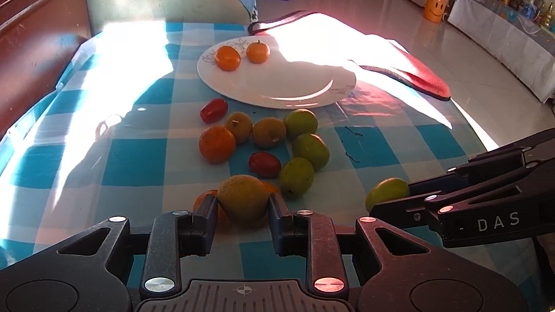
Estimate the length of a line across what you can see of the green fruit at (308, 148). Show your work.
True size: about 3.4 cm
Opposite edges: (295, 139), (328, 161)
Size in pixels = sqrt((328 - 295)^2 + (161 - 139)^2) = 40 px
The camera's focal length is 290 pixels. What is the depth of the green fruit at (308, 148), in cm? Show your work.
Depth = focal length * true size / size in pixels = 290 * 3.4 / 40 = 24.6 cm
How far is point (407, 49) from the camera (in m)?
1.437
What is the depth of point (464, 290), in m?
0.047
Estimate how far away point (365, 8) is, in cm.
194.0
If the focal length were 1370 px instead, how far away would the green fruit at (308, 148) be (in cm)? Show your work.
Depth = focal length * true size / size in pixels = 1370 * 3.4 / 40 = 116.5 cm
